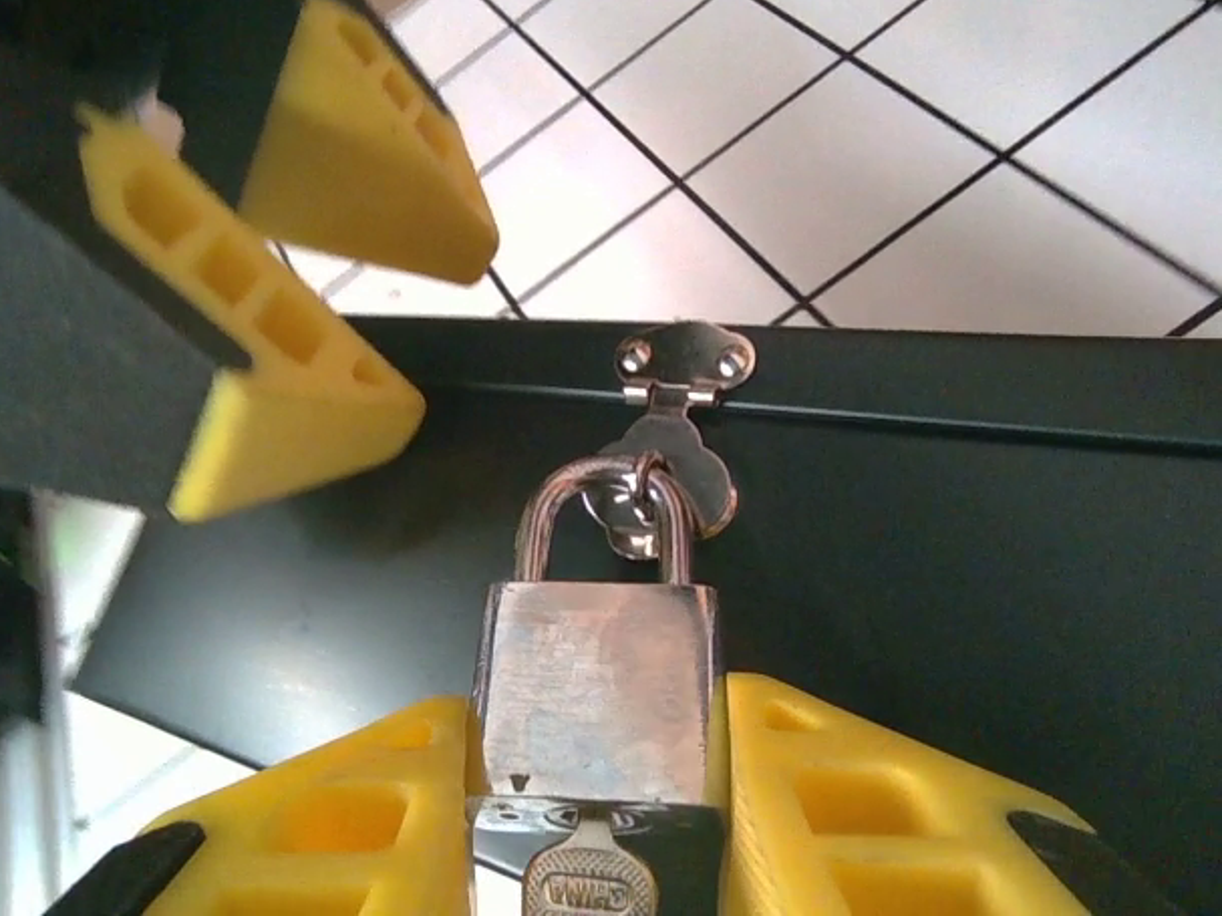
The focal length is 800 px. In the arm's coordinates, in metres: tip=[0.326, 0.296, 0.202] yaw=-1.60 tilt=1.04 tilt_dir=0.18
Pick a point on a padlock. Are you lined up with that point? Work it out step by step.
Padlock: at (592, 691)
Where the gripper would land if lowered straight down: (594, 734)
Error right in the picture ≈ 0.004 m
Error up in the picture ≈ 0.001 m
Picture right, in the arm's axes = (cos(yaw), sin(yaw)) = (cos(-1.60), sin(-1.60)) = (-0.029, -1.000)
Picture up, in the arm's axes = (-sin(yaw), cos(yaw)) = (1.000, -0.029)
Move = error right · picture right + error up · picture up = 0.004 · (-0.029, -1.000) + 0.001 · (1.000, -0.029) = (0.001, -0.004) m
Goal = tip + move = (0.326, 0.296) + (0.001, -0.004) = (0.327, 0.292) m
Length of the move = √(0.001² + (-0.004)²) = 0.004 m
Lined up (within 0.02 m)? 0.004 < 0.02, so yes
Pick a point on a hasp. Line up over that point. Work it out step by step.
Hasp: at (683, 361)
Where the gripper would land if lowered straight down: (594, 734)
Error right in the picture ≈ 0.013 m
Error up in the picture ≈ 0.054 m
Picture right, in the arm's axes = (cos(yaw), sin(yaw)) = (cos(-1.60), sin(-1.60)) = (-0.029, -1.000)
Picture up, in the arm's axes = (-sin(yaw), cos(yaw)) = (1.000, -0.029)
Move = error right · picture right + error up · picture up = 0.013 · (-0.029, -1.000) + 0.054 · (1.000, -0.029) = (0.054, -0.015) m
Goal = tip + move = (0.326, 0.296) + (0.054, -0.015) = (0.380, 0.281) m
Length of the move = √(0.054² + (-0.015)²) = 0.056 m
Lined up before moving (within 0.02 m)? 0.056 ≥ 0.02, so no
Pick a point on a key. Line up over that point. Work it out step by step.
Key: at (588, 884)
Where the gripper would land if lowered straight down: (594, 734)
Error right in the picture ≈ 0.002 m
Error up in the picture ≈ -0.016 m
Picture right, in the arm's axes = (cos(yaw), sin(yaw)) = (cos(-1.60), sin(-1.60)) = (-0.029, -1.000)
Picture up, in the arm's axes = (-sin(yaw), cos(yaw)) = (1.000, -0.029)
Move = error right · picture right + error up · picture up = 0.002 · (-0.029, -1.000) + (-0.016) · (1.000, -0.029) = (-0.016, -0.002) m
Goal = tip + move = (0.326, 0.296) + (-0.016, -0.002) = (0.310, 0.294) m
Length of the move = √((-0.016)² + (-0.002)²) = 0.016 m
Lined up before moving (within 0.02 m)? 0.016 < 0.02, so yes
